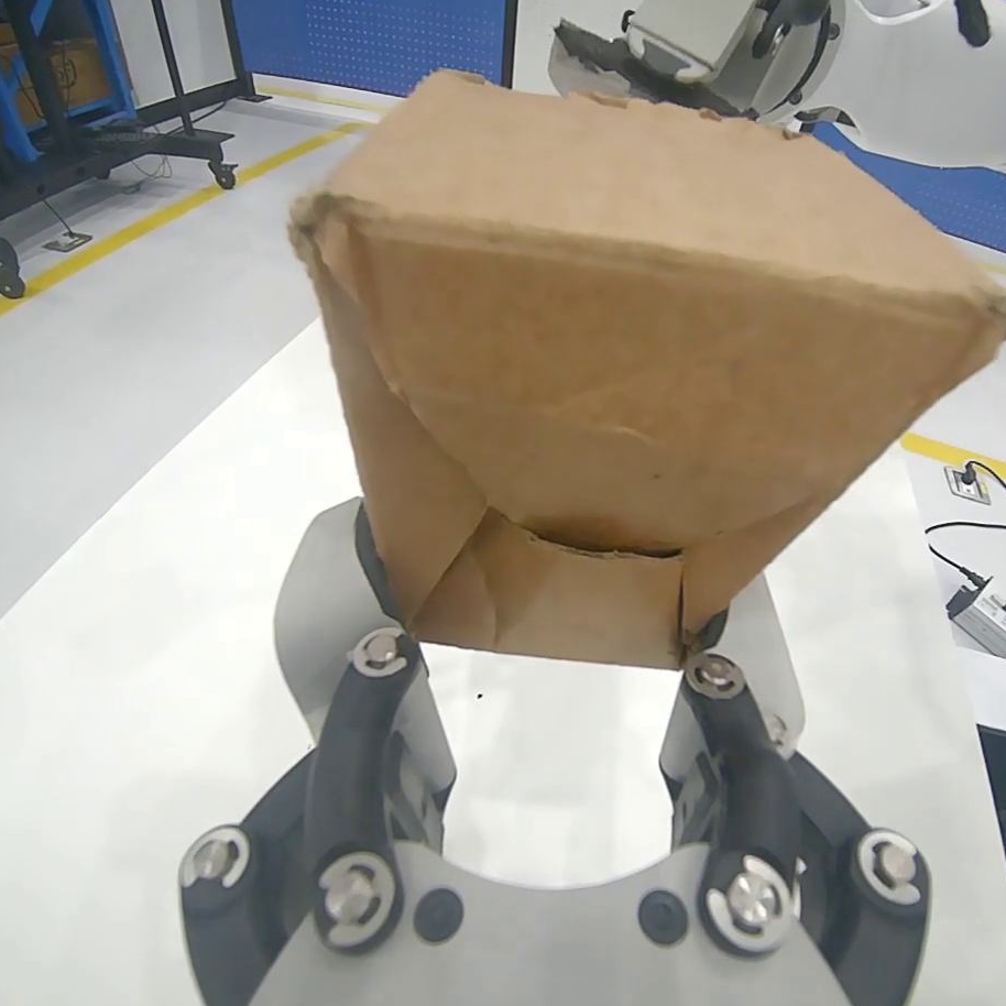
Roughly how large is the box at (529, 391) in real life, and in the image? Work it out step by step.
Physical size ≈ 10.2 cm
Edges: (376, 542), (793, 134)
Size in the image = √((793 − 376)² + (542 − 134)²) = 583 px
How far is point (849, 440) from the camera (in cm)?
6.8
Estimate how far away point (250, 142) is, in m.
2.337
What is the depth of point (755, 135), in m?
0.088
